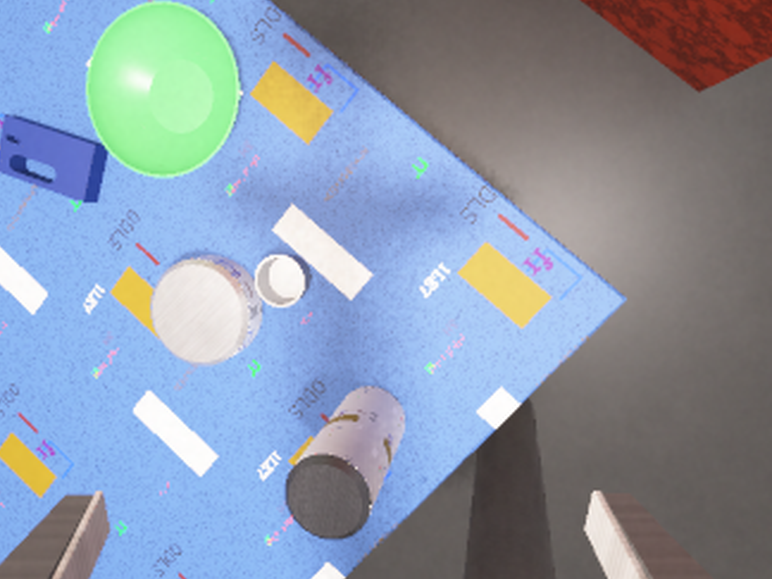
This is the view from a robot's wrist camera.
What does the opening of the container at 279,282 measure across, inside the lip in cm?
Approx. 3.6cm.

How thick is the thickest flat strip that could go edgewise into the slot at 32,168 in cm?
Approx. 1.5cm.

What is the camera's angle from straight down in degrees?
Approx. 14 degrees.

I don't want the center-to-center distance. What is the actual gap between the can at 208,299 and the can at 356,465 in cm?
Approx. 8.8cm.

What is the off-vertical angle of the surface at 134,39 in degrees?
Approx. 49 degrees.

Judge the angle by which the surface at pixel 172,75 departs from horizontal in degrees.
Approx. 1 degree.

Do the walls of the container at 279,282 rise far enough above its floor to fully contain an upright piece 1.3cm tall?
Yes.

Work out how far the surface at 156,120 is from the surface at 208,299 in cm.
Approx. 15.4cm.

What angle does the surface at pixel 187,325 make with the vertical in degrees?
Approx. 90 degrees.

